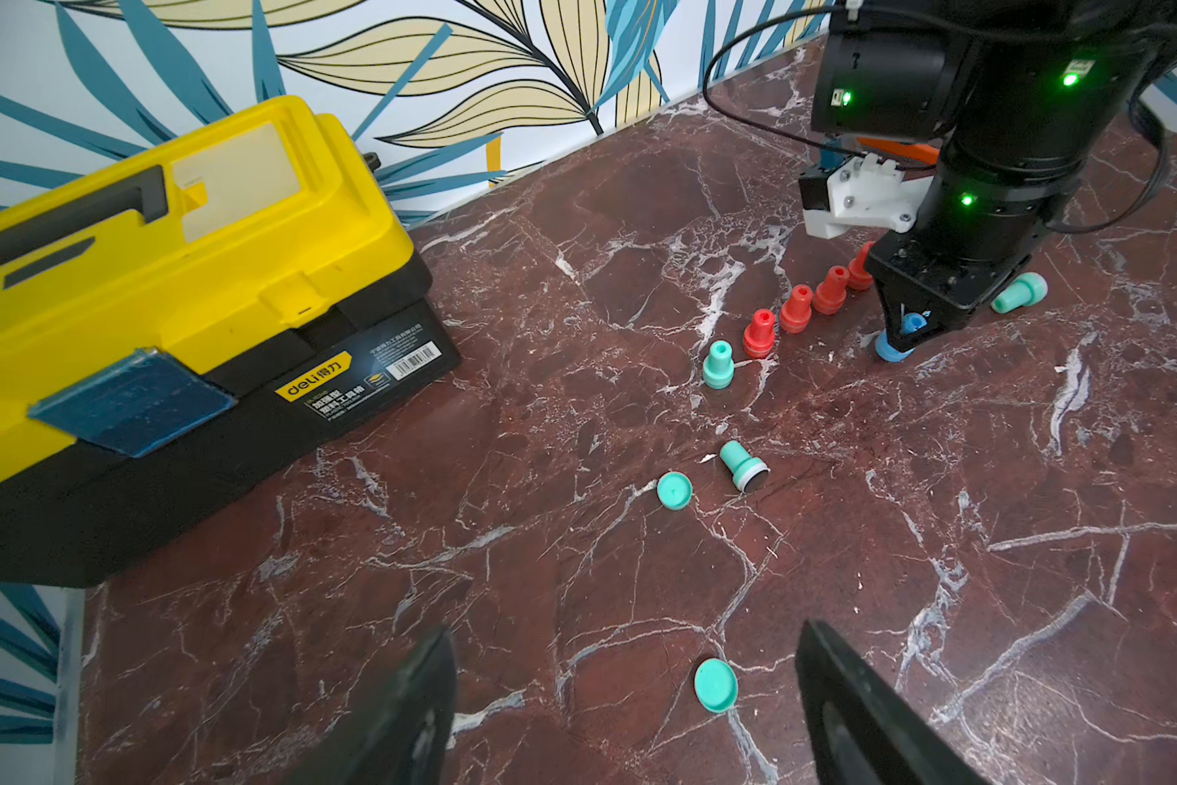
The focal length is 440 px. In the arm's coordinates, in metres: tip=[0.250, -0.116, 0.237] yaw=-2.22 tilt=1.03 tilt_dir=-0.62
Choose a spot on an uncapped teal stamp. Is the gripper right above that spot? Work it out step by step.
Uncapped teal stamp: at (743, 464)
Spot straight below the gripper: (648, 671)
Error right in the picture: about 0.075 m
Error up in the picture: about 0.122 m
Picture right, in the arm's axes = (cos(yaw), sin(yaw)) = (cos(-2.22), sin(-2.22)) = (-0.605, -0.797)
Picture up, in the arm's axes = (-sin(yaw), cos(yaw)) = (0.797, -0.605)
Move = error right * picture right + error up * picture up = 0.075 * (-0.605, -0.797) + 0.122 * (0.797, -0.605) = (0.052, -0.134) m
New position = tip + move = (0.250, -0.116) + (0.052, -0.134) = (0.302, -0.250) m
Distance to move = sqrt(0.052^2 + (-0.134)^2) = 0.144 m
Lined up (within 0.02 m)? 0.144 >= 0.02, so no
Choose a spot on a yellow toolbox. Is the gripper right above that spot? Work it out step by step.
Yellow toolbox: at (204, 273)
Spot straight below the gripper: (648, 671)
Error right in the picture: about -0.242 m
Error up in the picture: about 0.180 m
Picture right, in the arm's axes = (cos(yaw), sin(yaw)) = (cos(-2.22), sin(-2.22)) = (-0.605, -0.797)
Picture up, in the arm's axes = (-sin(yaw), cos(yaw)) = (0.797, -0.605)
Move = error right * picture right + error up * picture up = -0.242 * (-0.605, -0.797) + 0.180 * (0.797, -0.605) = (0.290, 0.084) m
New position = tip + move = (0.250, -0.116) + (0.290, 0.084) = (0.540, -0.032) m
Distance to move = sqrt(0.290^2 + 0.084^2) = 0.302 m
Lined up (within 0.02 m)? 0.302 >= 0.02, so no
